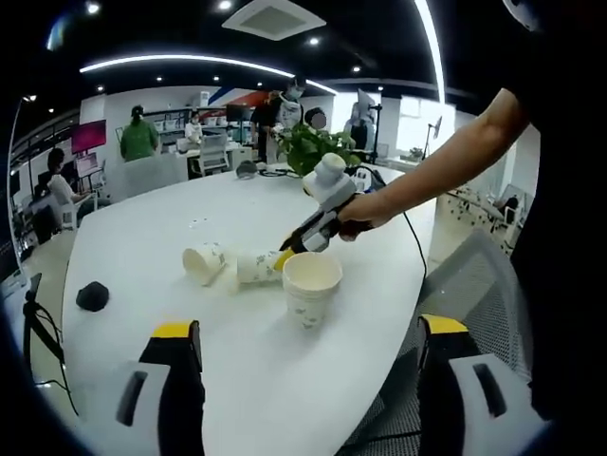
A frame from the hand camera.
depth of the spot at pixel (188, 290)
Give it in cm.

30.6 cm

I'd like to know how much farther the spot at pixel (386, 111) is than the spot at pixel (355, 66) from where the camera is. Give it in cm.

117.9 cm

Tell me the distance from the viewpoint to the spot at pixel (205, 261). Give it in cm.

31.0 cm

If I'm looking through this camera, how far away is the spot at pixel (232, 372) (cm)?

19.2 cm

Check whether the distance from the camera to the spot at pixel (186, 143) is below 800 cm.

Yes

